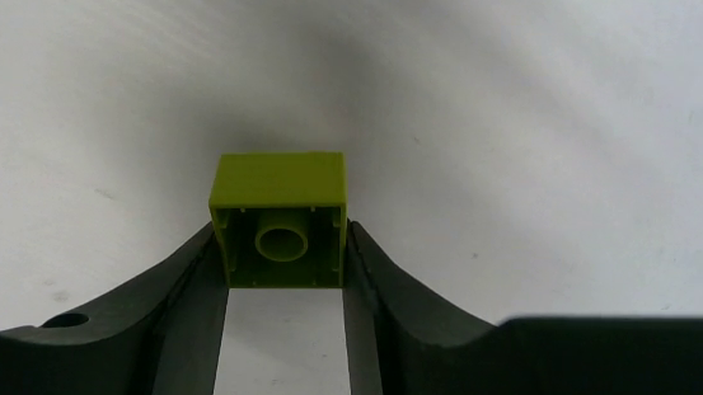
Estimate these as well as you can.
the yellow-green lego distance to camera:
5 in.
